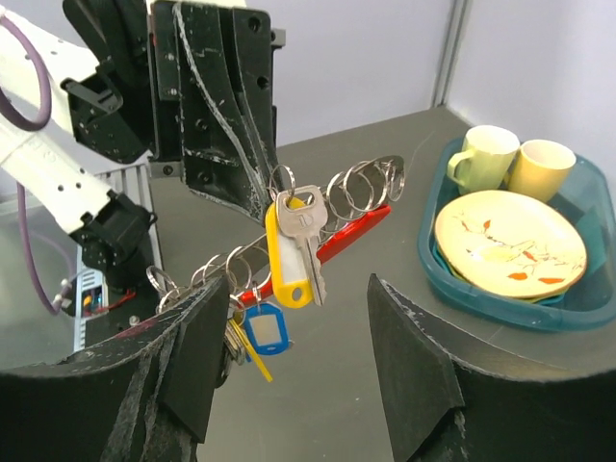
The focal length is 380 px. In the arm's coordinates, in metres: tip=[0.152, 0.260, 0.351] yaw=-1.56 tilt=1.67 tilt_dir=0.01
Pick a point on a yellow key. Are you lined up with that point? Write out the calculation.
Yellow key: at (292, 286)
Where the gripper would land if lowered straight down: (299, 306)
Error right in the picture ≈ -0.003 m
Error up in the picture ≈ 0.007 m
Picture right, in the arm's axes = (cos(yaw), sin(yaw)) = (cos(-1.56), sin(-1.56)) = (0.011, -1.000)
Picture up, in the arm's axes = (-sin(yaw), cos(yaw)) = (1.000, 0.011)
Move = error right × picture right + error up × picture up = -0.003 × (0.011, -1.000) + 0.007 × (1.000, 0.011) = (0.007, 0.003) m
New position = tip + move = (0.152, 0.260) + (0.007, 0.003) = (0.159, 0.263) m
Length of the move = √(0.007² + 0.003²) = 0.008 m
Lined up (within 0.02 m)? 0.008 < 0.02, so yes
